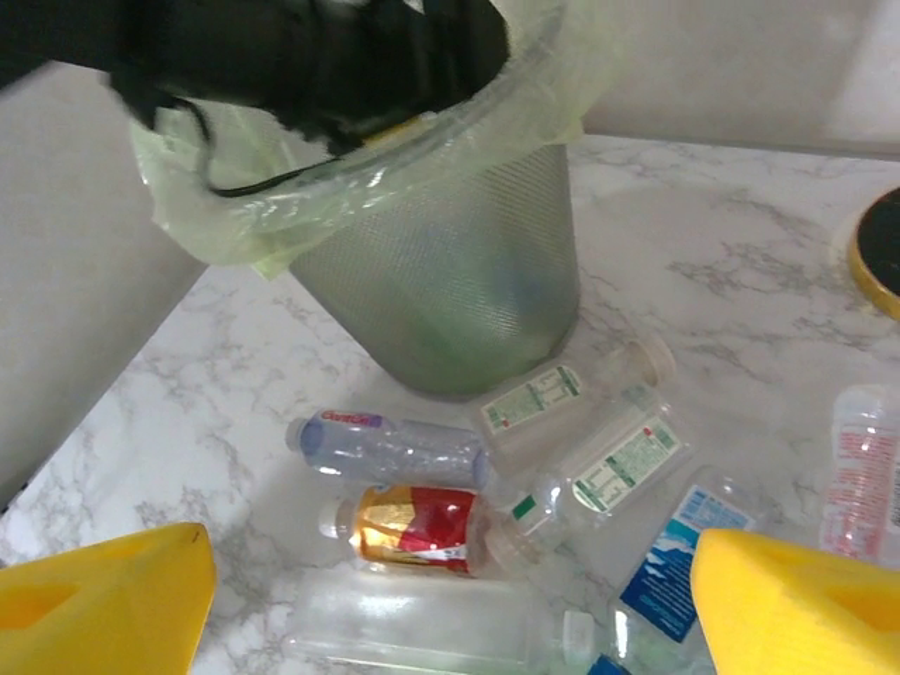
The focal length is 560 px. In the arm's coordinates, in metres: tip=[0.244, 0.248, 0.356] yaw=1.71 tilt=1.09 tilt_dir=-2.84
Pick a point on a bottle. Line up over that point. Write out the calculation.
Bottle: pixel (445, 625)
Going straight down, the gripper lands: below the picture
Offset right in the picture ≈ -0.107 m
Offset up in the picture ≈ 0.044 m
Picture right, in the arm's axes = (cos(yaw), sin(yaw)) = (cos(1.71), sin(1.71)) = (-0.139, 0.990)
Picture up, in the arm's axes = (-sin(yaw), cos(yaw)) = (-0.990, -0.139)
Move = offset right × picture right + offset up × picture up = -0.107 × (-0.139, 0.990) + 0.044 × (-0.990, -0.139) = (-0.029, -0.112) m
Goal = tip + move = (0.244, 0.248) + (-0.029, -0.112) = (0.215, 0.136) m
Length of the move = √((-0.029)² + (-0.112)²) = 0.116 m
Already lined up (within 0.02 m)? 0.116 ≥ 0.02, so no
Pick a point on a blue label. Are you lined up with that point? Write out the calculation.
Blue label: pixel (657, 594)
Going straight down, the gripper lands: below the picture
Offset right in the picture ≈ 0.040 m
Offset up in the picture ≈ 0.048 m
Picture right, in the arm's axes = (cos(yaw), sin(yaw)) = (cos(1.71), sin(1.71)) = (-0.139, 0.990)
Picture up, in the arm's axes = (-sin(yaw), cos(yaw)) = (-0.990, -0.139)
Move = offset right × picture right + offset up × picture up = 0.040 × (-0.139, 0.990) + 0.048 × (-0.990, -0.139) = (-0.053, 0.033) m
Goal = tip + move = (0.244, 0.248) + (-0.053, 0.033) = (0.191, 0.281) m
Length of the move = √((-0.053)² + 0.033²) = 0.062 m
Lined up (within 0.02 m)? 0.062 ≥ 0.02, so no
